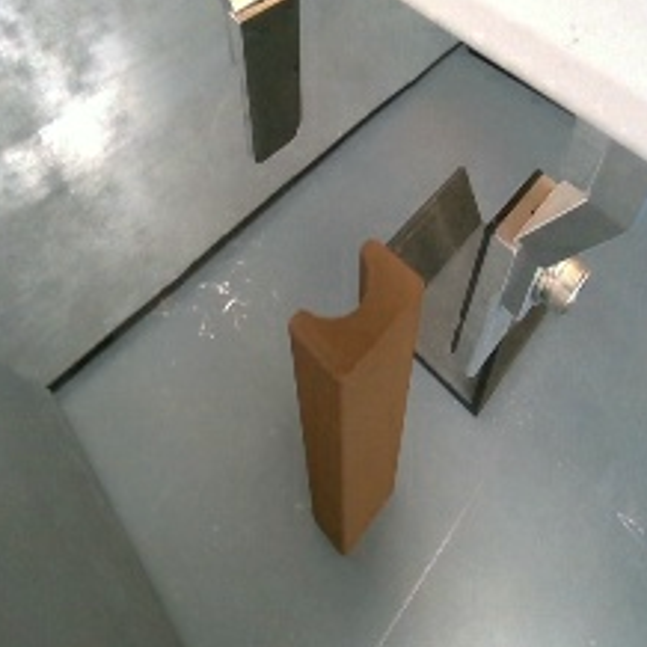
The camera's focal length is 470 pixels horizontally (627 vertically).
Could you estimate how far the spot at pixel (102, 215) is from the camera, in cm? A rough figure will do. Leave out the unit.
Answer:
35
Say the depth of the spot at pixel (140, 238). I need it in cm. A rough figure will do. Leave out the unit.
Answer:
36
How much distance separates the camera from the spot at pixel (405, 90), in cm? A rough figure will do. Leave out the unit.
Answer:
50
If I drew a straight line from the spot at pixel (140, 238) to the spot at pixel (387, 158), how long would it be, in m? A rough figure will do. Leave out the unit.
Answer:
0.23
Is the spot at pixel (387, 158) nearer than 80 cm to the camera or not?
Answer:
yes
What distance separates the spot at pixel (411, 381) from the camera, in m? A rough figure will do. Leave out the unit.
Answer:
0.33
